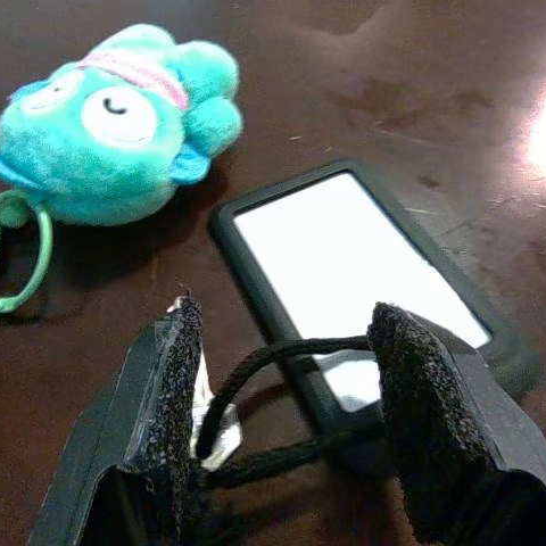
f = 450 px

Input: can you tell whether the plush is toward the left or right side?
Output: left
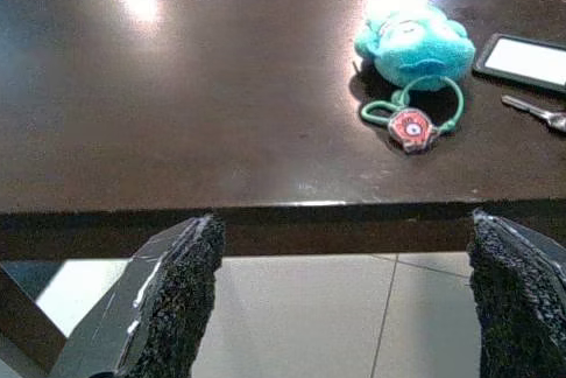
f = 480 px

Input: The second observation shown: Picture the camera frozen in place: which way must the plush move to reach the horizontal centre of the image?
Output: left
